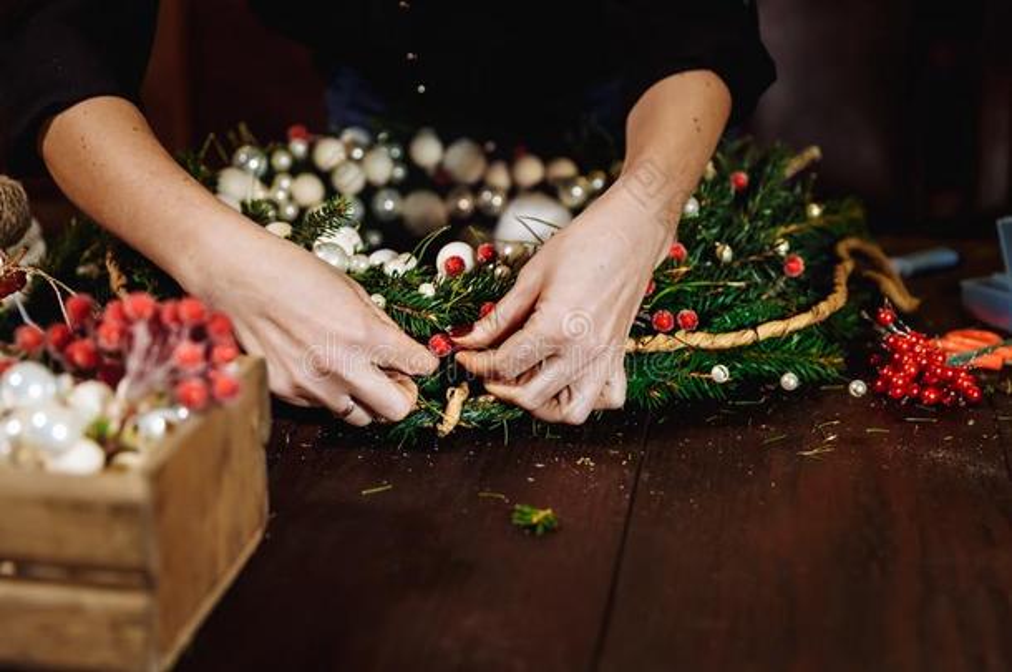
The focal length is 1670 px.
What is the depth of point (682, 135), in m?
1.162
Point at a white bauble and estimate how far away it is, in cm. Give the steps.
Location: (531, 219)
Edge pixels: (496, 228), (566, 209)
Size in the image = sqrt((566 - 496)**2 + (228 - 209)**2) = 73 px
Physical size ~ 5.9 cm
Depth = focal length * physical size / size in the image = 1670 * 5.9 / 73 = 135.0 cm
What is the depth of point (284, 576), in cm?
91.7
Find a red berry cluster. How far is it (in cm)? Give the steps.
Location: (141, 345)
Edge pixels: (17, 329), (234, 359)
Size in the image = sqrt((234 - 17)**2 + (359 - 329)**2) = 219 px
Physical size ~ 11.3 cm
Depth = focal length * physical size / size in the image = 1670 * 11.3 / 219 = 86.2 cm
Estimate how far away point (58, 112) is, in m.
1.098
